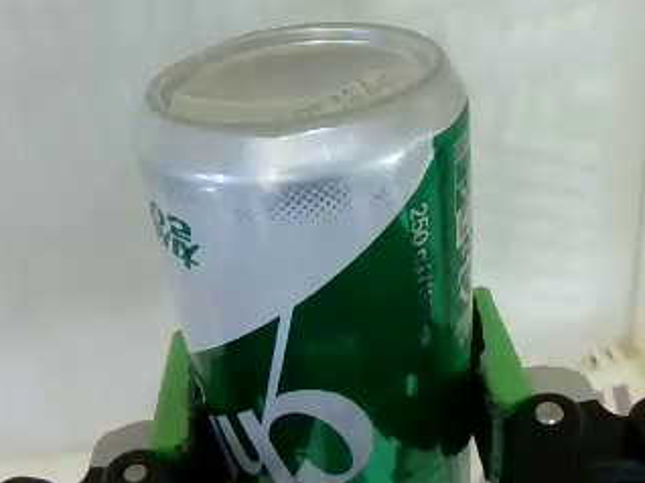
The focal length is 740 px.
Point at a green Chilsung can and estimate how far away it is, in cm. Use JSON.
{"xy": [303, 149], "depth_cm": 9.3}
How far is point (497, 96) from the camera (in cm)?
23.7
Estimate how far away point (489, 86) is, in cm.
23.5
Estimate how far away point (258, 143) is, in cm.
9.4
